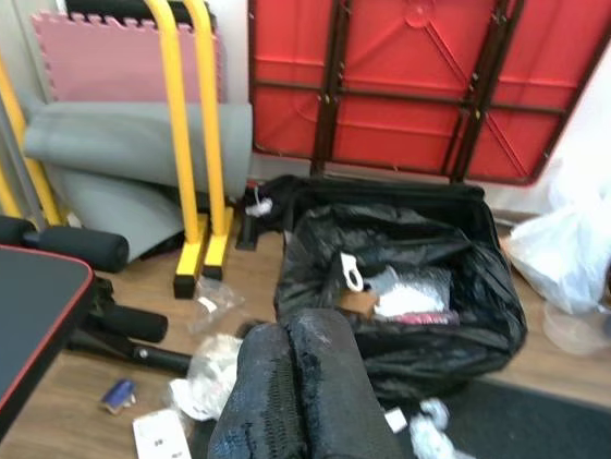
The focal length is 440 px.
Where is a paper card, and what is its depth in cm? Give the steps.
Pixel: (161, 446)
Opposite edges: (137, 453), (187, 442)
Size in pixels = sqrt((187 - 137)^2 + (453 - 442)^2) = 51 px
Actual size: about 10.0 cm
Distance = focal length * actual size / size in pixels = 440 * 10.0 / 51 = 86.3 cm
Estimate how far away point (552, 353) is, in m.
1.10
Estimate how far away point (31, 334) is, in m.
0.51
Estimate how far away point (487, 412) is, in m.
0.97
